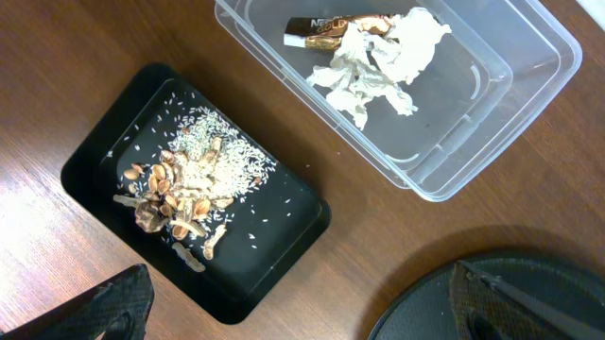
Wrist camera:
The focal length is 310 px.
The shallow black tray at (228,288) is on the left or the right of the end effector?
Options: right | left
left
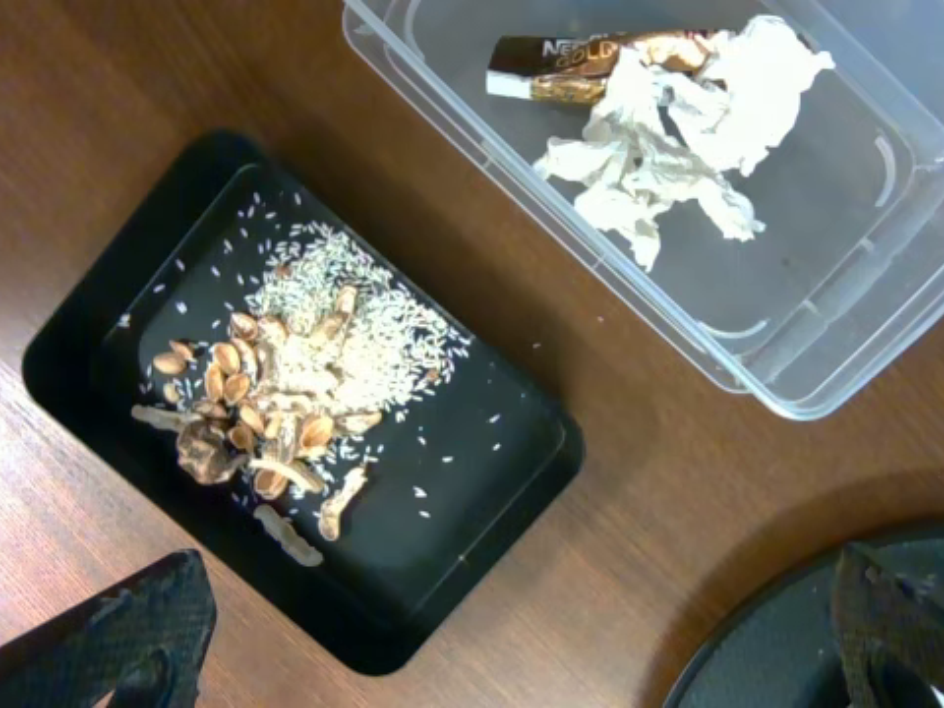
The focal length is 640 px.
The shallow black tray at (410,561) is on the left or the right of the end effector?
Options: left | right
left
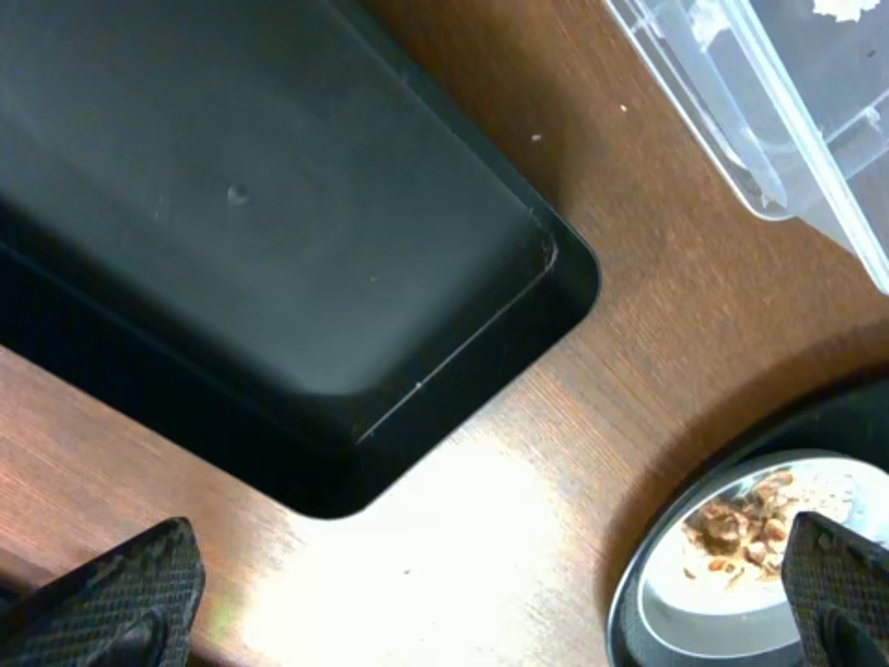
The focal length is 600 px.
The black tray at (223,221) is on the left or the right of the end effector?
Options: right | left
left
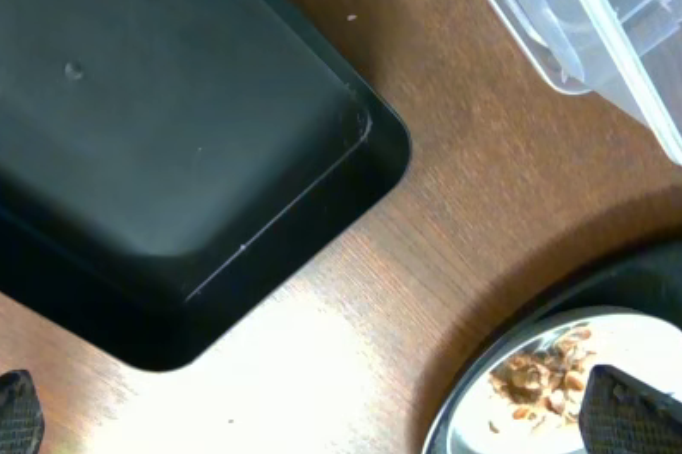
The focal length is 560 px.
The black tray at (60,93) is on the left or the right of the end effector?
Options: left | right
left
